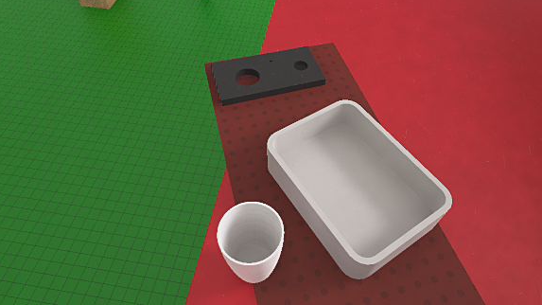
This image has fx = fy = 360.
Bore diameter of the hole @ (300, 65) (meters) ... 0.030 m
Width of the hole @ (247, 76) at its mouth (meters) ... 0.050 m
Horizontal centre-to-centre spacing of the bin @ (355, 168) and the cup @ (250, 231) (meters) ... 0.188 m
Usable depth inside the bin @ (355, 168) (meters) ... 0.052 m
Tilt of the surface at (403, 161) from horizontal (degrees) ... 89°
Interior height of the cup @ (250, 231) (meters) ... 0.106 m
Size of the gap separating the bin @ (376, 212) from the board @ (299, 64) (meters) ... 0.100 m
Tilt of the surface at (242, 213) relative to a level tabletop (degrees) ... 87°
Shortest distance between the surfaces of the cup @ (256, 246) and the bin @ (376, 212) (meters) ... 0.060 m
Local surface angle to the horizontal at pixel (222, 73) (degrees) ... 0°
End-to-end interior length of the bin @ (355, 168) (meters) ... 0.225 m
